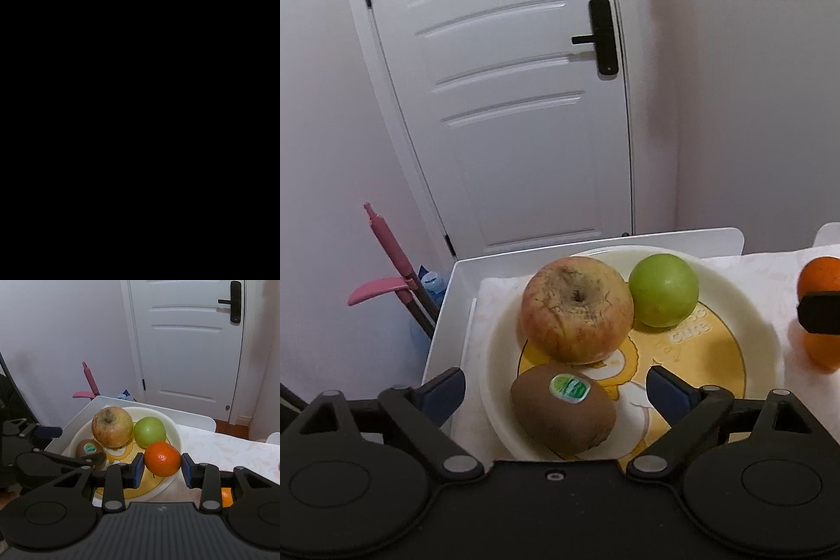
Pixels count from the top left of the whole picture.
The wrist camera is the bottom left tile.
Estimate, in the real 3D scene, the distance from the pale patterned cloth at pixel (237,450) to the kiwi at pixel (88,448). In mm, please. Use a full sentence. The 3D distance between the pale patterned cloth at pixel (237,450) and the kiwi at pixel (88,448) comes to 253 mm.
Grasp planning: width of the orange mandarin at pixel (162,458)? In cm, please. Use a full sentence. Side to side, the width of the orange mandarin at pixel (162,458) is about 3.2 cm.
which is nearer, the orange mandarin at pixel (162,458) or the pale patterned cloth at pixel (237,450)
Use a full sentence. Of the orange mandarin at pixel (162,458) and the pale patterned cloth at pixel (237,450), the one in front from the camera's view is the orange mandarin.
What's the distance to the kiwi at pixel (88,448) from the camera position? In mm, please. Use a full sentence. Looking through the camera, the kiwi at pixel (88,448) is about 246 mm away.
